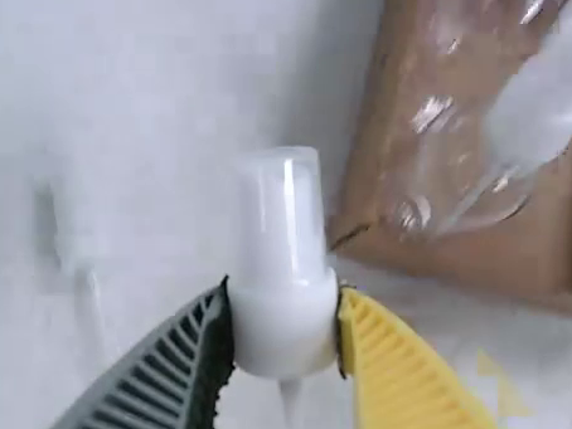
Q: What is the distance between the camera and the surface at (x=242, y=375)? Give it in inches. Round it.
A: 9 inches
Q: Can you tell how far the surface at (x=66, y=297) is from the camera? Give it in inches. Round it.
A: 9 inches
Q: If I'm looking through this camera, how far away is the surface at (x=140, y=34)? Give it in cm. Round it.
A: 25 centimeters
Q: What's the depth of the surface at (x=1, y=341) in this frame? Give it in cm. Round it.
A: 22 centimeters
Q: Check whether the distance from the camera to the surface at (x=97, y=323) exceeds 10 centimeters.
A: Yep
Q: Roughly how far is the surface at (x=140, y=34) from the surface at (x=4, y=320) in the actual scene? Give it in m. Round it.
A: 0.13 meters
